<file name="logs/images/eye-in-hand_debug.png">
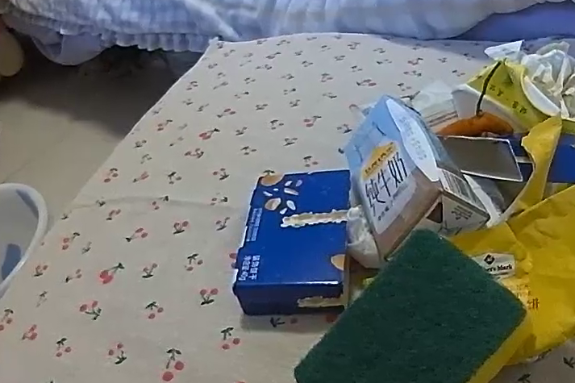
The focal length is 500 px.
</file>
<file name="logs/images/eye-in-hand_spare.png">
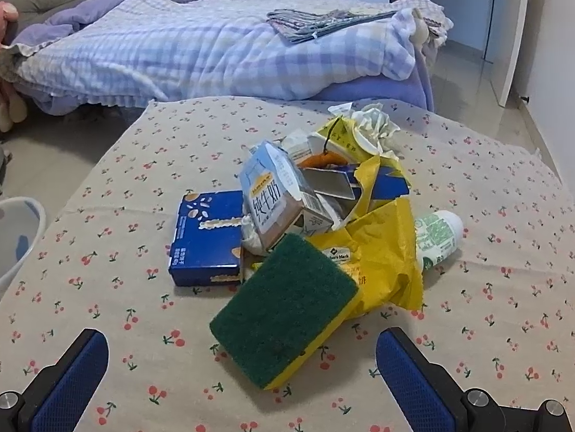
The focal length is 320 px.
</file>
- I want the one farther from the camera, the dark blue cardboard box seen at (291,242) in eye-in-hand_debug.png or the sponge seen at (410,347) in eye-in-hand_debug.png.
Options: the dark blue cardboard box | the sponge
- the dark blue cardboard box
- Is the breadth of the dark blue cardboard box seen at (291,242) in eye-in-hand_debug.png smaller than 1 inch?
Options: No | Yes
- No
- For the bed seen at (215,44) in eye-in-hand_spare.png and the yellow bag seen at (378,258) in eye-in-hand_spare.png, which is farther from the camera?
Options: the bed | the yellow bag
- the bed
